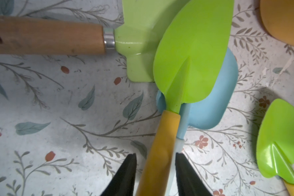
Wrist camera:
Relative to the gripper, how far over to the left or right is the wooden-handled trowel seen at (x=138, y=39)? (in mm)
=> left 14
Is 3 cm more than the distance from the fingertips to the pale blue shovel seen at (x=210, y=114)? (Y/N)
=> N
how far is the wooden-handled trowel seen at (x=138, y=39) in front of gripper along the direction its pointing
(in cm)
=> 5.1
